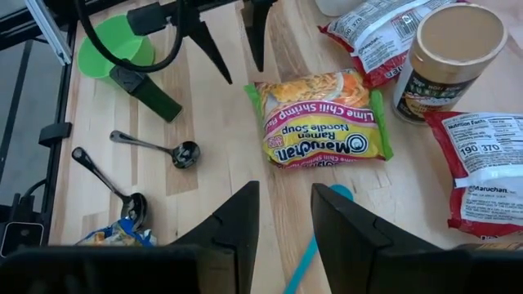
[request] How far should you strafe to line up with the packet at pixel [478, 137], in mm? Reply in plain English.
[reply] For the packet at pixel [478, 137]: 172 mm right.
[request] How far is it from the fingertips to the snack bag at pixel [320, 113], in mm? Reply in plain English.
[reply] That's about 187 mm.
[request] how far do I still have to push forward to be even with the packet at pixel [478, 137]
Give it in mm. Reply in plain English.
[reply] Still 116 mm.
